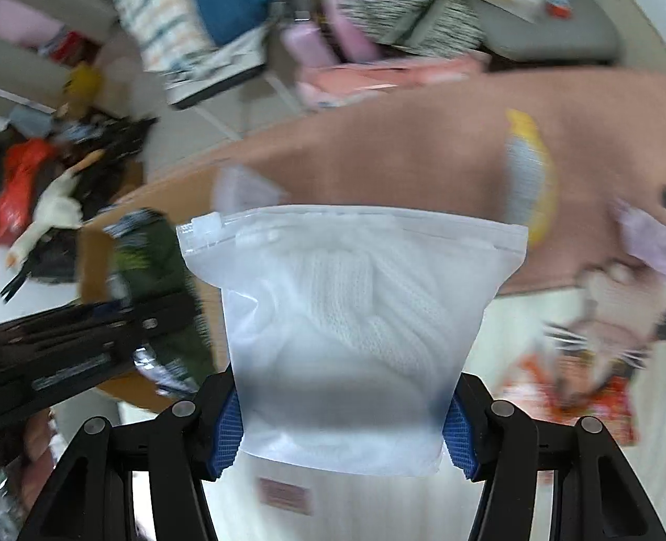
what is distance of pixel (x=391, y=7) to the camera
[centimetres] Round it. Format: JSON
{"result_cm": 63}

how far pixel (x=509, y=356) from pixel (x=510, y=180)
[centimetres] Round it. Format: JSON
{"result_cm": 16}

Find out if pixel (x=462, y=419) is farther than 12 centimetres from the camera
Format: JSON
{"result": false}

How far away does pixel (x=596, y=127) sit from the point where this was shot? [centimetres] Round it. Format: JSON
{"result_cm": 22}

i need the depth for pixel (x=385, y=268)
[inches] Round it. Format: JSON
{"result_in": 3}

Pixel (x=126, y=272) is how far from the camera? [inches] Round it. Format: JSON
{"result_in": 5}

